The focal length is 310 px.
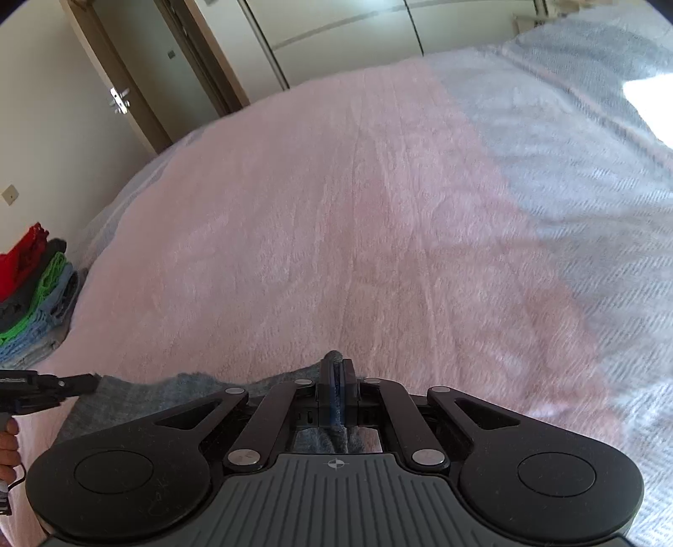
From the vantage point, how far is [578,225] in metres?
0.197

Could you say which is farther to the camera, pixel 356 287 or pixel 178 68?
pixel 178 68

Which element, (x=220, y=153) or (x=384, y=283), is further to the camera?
(x=220, y=153)

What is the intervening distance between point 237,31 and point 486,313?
213.5cm

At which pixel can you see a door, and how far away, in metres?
(122, 96), 1.289 metres

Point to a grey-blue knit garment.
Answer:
(167,393)

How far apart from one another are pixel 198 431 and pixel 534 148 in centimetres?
39.7

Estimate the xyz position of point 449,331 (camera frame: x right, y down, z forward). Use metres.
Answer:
(0.075, 0.027, 0.189)

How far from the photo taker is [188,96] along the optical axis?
2.031 meters

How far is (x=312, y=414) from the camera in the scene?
9.4cm

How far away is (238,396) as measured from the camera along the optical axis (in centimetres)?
8.3

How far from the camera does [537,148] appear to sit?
0.279 m

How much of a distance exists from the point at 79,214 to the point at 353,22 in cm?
201.4

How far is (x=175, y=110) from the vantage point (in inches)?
81.97

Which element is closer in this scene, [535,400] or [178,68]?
[535,400]

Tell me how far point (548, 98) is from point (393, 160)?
0.321m

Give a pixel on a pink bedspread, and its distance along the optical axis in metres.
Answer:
(336, 231), 0.304 metres

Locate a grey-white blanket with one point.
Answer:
(589, 167)

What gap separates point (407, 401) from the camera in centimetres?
8.3

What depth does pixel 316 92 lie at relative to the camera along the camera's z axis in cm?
74.4

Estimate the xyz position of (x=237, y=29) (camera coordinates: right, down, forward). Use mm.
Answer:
(-598, -1623, 1365)
